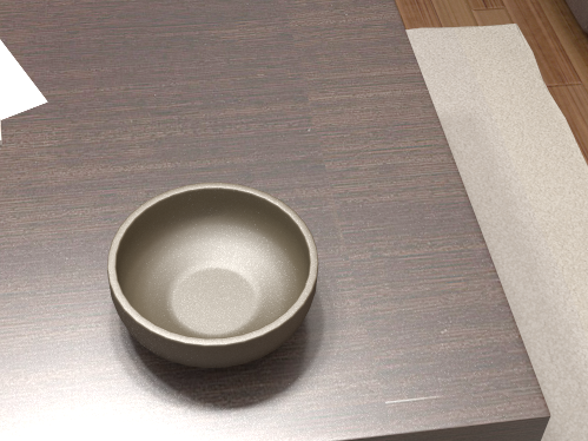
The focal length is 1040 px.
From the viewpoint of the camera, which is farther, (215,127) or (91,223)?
(215,127)

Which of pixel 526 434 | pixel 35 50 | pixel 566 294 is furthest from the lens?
pixel 566 294

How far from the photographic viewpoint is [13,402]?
1.06m

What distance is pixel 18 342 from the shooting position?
1106 mm

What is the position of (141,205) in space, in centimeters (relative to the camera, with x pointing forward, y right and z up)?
(113, -17, 2)

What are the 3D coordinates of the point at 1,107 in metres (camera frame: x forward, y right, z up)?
(1.35, -0.38, 0.15)

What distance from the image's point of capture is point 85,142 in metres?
1.31

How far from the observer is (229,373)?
1093 mm

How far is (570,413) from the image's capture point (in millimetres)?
1723

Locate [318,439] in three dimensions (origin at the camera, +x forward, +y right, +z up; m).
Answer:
(1.05, 0.02, -0.21)

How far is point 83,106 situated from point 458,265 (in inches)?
20.8

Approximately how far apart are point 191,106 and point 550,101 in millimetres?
1115

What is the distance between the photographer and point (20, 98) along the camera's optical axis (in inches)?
53.6

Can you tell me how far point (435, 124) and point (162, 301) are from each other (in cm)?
45

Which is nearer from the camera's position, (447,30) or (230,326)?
(230,326)

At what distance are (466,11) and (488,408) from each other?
155 cm

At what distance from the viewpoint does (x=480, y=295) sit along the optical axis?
1.18 meters

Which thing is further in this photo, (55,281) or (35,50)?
(35,50)

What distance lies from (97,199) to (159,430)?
324 mm

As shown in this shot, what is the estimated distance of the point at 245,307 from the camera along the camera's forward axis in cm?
114

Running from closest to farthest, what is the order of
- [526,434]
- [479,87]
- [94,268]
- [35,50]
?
1. [526,434]
2. [94,268]
3. [35,50]
4. [479,87]

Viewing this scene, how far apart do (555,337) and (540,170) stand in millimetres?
406

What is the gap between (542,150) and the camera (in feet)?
6.99
